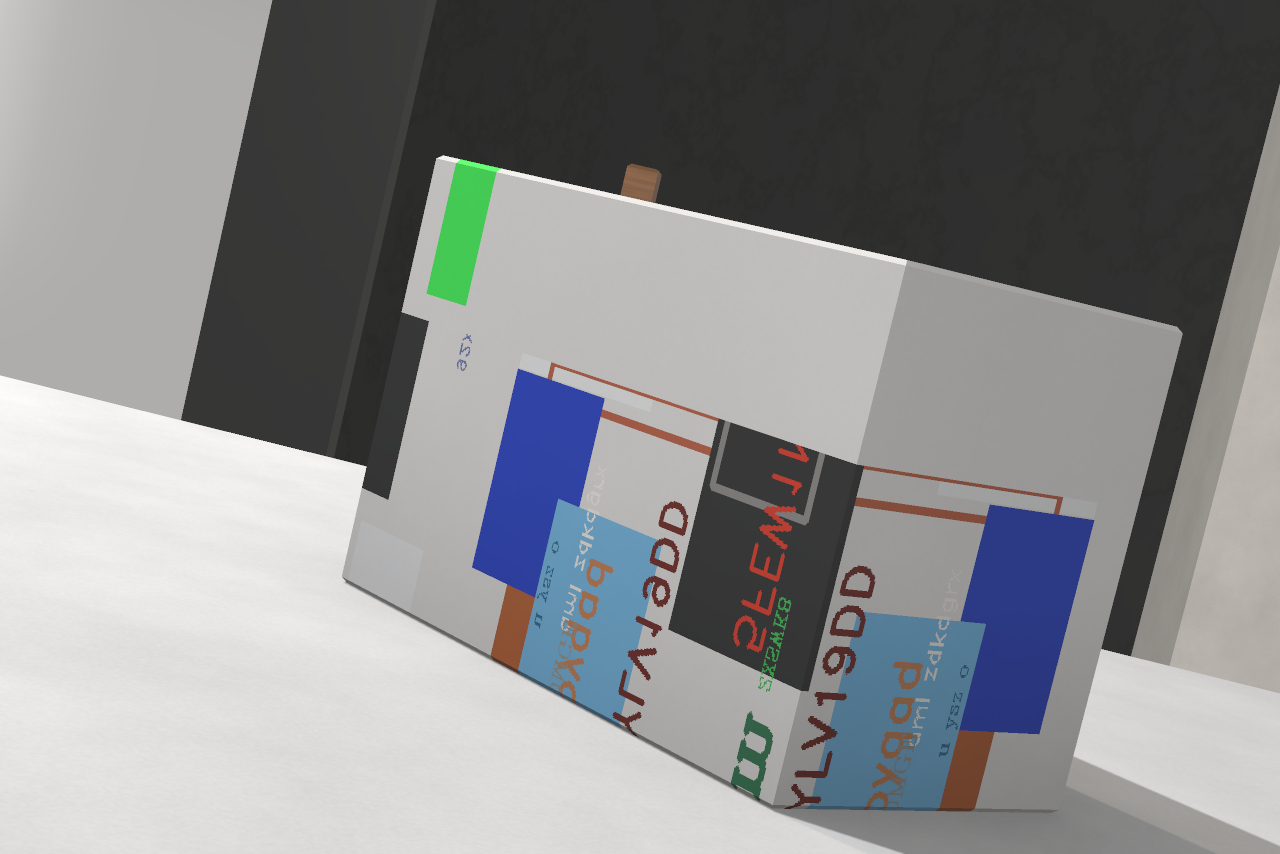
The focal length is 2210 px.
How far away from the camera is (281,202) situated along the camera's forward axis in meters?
3.441

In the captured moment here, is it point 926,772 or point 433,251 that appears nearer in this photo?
point 926,772

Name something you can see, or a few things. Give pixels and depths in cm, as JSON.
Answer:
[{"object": "box", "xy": [760, 491], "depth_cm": 32.1}]

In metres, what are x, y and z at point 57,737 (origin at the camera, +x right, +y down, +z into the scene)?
(-0.070, 0.037, 0.266)

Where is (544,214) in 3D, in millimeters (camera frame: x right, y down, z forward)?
(-16, -35, 369)

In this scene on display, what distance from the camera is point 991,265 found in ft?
11.905

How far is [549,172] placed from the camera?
182.18 inches

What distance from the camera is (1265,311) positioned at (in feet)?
4.977

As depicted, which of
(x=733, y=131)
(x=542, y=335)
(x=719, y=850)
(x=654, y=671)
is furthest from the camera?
(x=733, y=131)

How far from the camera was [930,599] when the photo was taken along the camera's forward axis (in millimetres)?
322

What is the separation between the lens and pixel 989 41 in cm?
369.5

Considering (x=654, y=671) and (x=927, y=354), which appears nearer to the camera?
(x=927, y=354)

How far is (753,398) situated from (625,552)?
0.115ft

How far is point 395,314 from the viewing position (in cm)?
502.4

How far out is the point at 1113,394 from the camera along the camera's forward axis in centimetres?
33.7

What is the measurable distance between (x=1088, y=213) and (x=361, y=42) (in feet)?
3.823

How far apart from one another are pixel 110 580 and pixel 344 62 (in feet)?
10.287

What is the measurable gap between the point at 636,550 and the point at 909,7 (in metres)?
3.623
